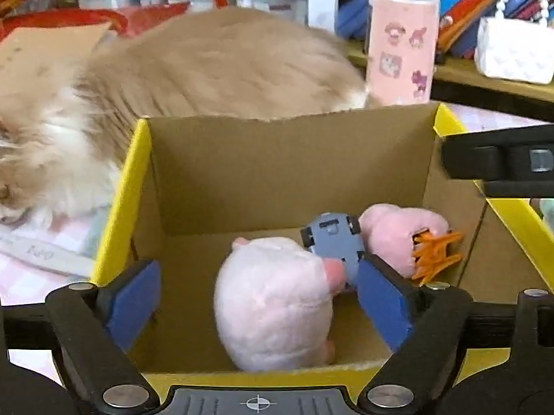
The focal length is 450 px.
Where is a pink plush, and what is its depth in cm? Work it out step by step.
Position in the image: (273, 291)
Edge pixels: (214, 304), (331, 304)
Span in the image = 331 − 214 = 117 px
Actual span ≈ 6.7 cm
Distance from the camera = focal length × actual span / span in the image = 450 × 6.7 / 117 = 25.8 cm
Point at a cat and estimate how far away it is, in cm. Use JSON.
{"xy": [44, 149], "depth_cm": 37.0}
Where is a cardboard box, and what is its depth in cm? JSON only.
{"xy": [198, 181], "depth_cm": 35.2}
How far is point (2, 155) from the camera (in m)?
0.353
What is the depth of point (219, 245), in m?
0.373
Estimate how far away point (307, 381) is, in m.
0.154
